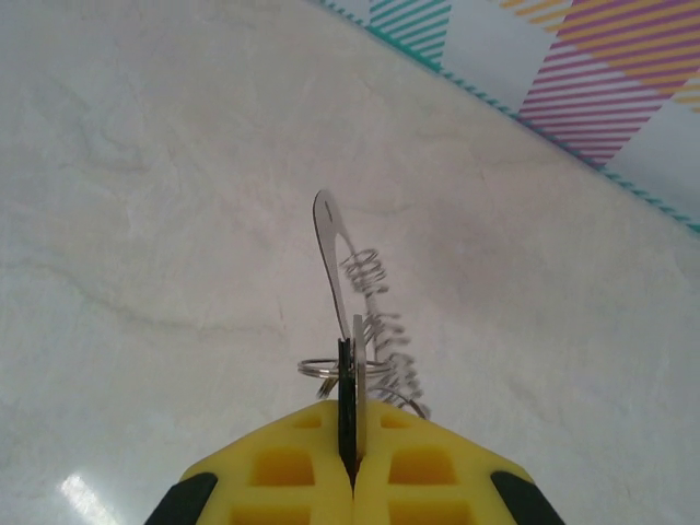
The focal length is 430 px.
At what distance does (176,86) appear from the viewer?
41.9 cm

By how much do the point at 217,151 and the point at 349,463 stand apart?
373 millimetres

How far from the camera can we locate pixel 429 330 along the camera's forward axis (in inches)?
13.12

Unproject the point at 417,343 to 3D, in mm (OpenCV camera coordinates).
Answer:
(56, 62, 331)

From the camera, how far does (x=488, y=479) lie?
0.200 ft

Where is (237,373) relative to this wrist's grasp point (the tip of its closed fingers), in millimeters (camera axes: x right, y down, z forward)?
(-85, 51, 243)

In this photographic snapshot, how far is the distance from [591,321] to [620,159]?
0.455 ft

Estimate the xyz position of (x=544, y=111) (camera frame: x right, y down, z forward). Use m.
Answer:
(0.172, -0.132, 0.367)

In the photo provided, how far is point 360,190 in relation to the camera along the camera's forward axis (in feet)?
1.219

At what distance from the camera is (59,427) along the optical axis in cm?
33.4

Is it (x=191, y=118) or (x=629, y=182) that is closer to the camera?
(x=629, y=182)

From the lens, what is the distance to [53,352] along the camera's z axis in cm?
35.2

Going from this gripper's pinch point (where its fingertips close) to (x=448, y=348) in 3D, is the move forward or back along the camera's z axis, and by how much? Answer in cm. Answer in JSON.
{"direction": "forward", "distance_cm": 23.6}

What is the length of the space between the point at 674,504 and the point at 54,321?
0.486m

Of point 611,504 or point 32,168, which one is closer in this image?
point 611,504

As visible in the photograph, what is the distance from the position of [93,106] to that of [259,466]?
1.516 feet

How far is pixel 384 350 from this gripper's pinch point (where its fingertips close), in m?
0.243

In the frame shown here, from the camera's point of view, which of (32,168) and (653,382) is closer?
(653,382)

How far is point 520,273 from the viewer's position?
0.340 metres

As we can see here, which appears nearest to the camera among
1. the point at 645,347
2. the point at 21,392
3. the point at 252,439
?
the point at 252,439

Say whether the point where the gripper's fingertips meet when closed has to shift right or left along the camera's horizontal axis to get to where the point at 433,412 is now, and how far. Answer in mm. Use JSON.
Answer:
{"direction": "right", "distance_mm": 64}

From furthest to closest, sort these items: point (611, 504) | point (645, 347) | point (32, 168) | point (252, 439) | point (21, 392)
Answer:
point (32, 168) > point (21, 392) > point (645, 347) > point (611, 504) > point (252, 439)

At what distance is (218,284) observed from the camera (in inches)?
14.07

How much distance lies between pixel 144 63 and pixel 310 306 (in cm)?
30.5

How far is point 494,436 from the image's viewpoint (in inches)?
12.13

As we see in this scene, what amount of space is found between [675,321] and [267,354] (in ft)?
1.021

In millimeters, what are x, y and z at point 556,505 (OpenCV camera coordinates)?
(145, 166, 293)
